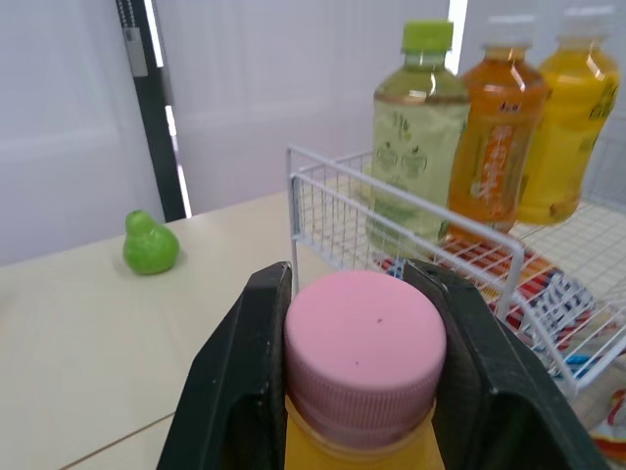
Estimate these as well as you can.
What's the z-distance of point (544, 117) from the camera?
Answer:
around 25.9 cm
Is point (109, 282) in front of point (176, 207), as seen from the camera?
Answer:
yes
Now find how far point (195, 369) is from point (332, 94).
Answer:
around 92.0 cm
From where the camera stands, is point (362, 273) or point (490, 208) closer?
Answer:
point (362, 273)
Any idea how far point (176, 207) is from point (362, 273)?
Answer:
around 78.8 cm
